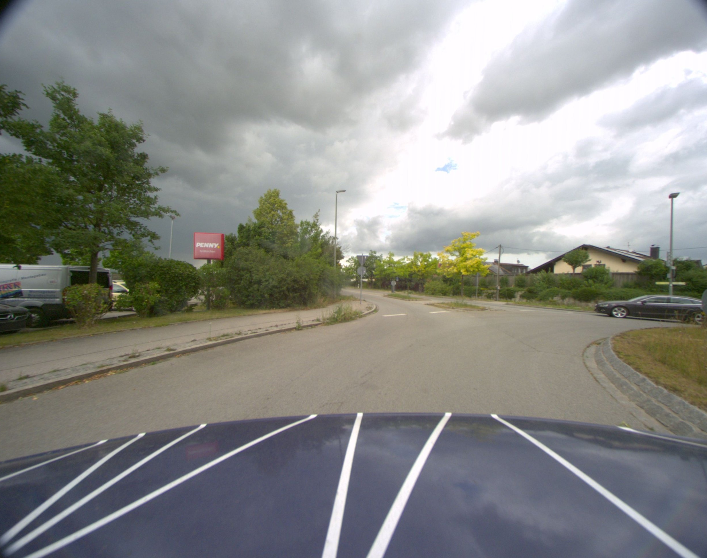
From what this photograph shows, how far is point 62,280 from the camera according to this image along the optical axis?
30.2ft

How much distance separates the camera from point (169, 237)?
19150 millimetres

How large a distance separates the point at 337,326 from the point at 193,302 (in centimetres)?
672

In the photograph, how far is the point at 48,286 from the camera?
360 inches

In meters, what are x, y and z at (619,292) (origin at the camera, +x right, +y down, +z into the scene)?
(22.10, 1.09, 21.00)

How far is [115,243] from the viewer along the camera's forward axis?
28.9ft

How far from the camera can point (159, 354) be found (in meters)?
5.72

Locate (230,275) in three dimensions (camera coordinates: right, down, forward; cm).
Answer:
(-591, -14, 1275)

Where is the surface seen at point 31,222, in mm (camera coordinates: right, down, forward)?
(-7884, -1388, 6654)

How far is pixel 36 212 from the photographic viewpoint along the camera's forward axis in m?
6.84

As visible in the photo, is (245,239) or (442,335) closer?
(442,335)

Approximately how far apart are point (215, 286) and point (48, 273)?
5.51 metres

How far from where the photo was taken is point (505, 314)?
52.3 feet

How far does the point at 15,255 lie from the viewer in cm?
650

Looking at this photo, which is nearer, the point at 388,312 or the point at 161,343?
the point at 161,343

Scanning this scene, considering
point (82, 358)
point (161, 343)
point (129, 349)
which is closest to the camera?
point (82, 358)

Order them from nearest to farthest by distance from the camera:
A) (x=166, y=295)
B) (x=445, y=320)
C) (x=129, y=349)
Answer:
(x=129, y=349), (x=166, y=295), (x=445, y=320)

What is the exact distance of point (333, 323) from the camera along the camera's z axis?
1007 centimetres

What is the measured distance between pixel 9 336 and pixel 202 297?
624 centimetres

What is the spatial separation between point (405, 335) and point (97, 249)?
31.6 ft

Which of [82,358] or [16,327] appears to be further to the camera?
[16,327]

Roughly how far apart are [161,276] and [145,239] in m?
1.53

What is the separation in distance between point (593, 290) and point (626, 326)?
12282mm
